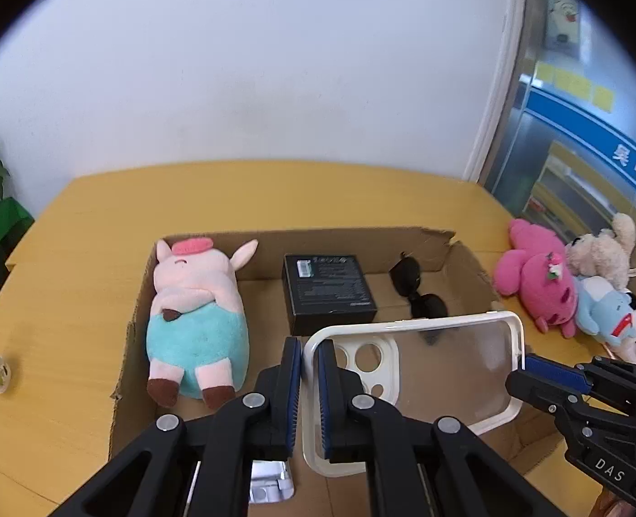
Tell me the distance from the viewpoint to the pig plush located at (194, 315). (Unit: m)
0.217 m
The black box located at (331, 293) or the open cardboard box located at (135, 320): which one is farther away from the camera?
the black box
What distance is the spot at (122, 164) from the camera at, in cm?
62.7 cm
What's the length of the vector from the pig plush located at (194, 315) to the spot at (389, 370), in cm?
16.6 cm
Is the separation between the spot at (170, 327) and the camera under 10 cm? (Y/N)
N
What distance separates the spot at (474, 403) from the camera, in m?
0.136 m
